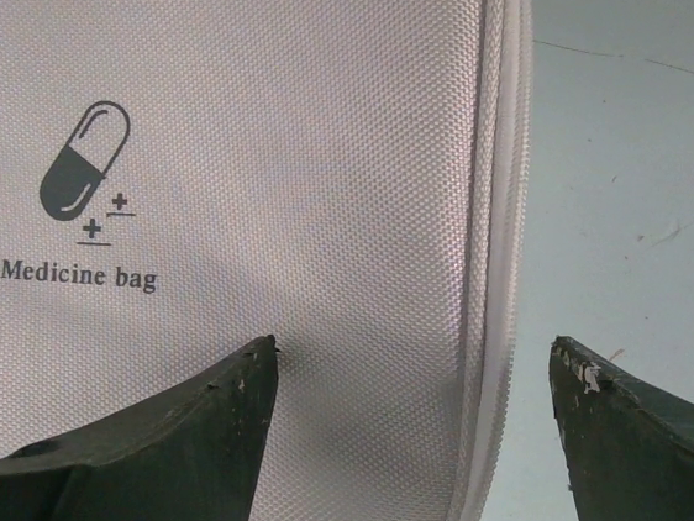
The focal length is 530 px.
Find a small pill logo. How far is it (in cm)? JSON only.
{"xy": [80, 166], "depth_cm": 15.5}
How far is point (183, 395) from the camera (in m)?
0.10
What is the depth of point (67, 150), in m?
0.16
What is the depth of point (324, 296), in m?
0.14
